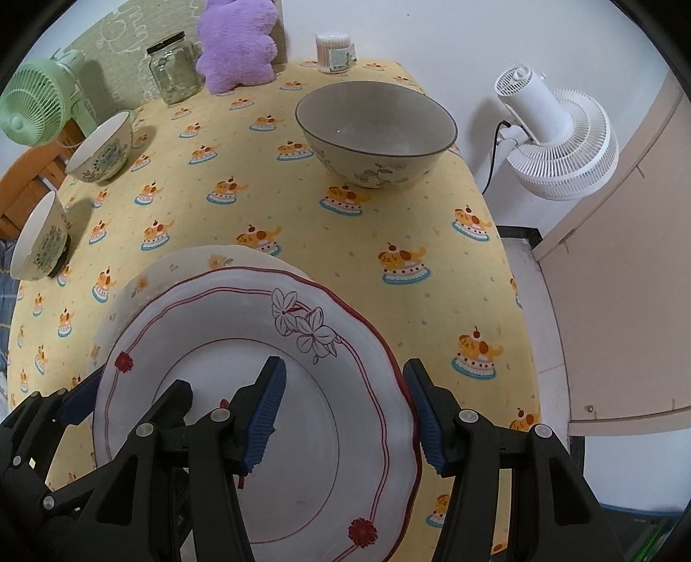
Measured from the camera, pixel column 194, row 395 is one hundred twenty-one millimetres away.
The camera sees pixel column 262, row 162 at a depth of two hundred thirty-seven millimetres.
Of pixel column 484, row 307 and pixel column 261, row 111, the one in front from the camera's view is pixel column 484, row 307.
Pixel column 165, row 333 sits one hundred nineteen millimetres from the camera.
